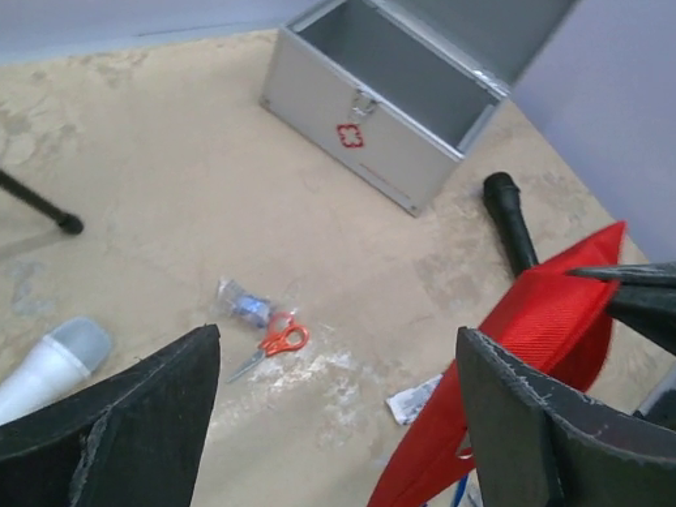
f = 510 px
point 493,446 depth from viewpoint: 10.8 cm
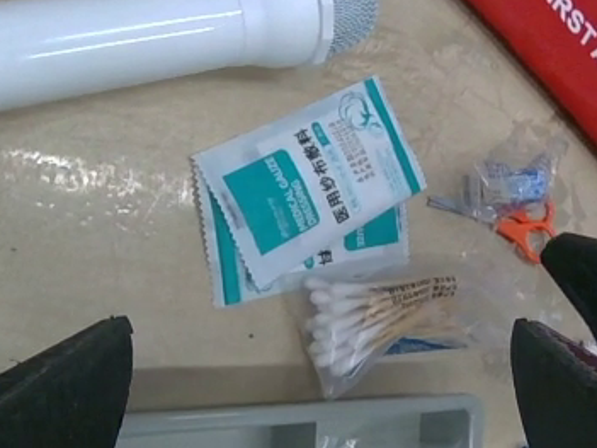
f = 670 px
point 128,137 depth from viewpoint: 25.5 cm
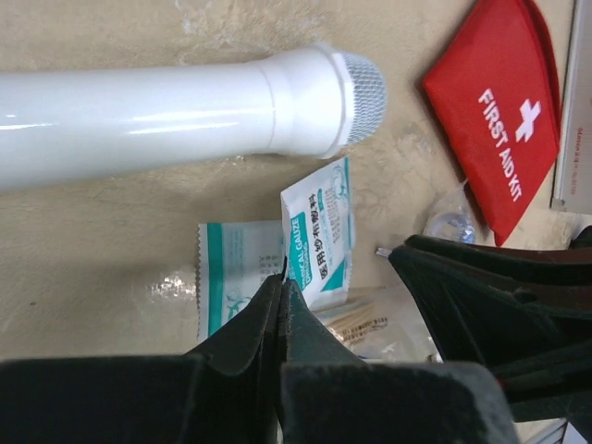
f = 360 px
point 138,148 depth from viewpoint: 11.6 cm
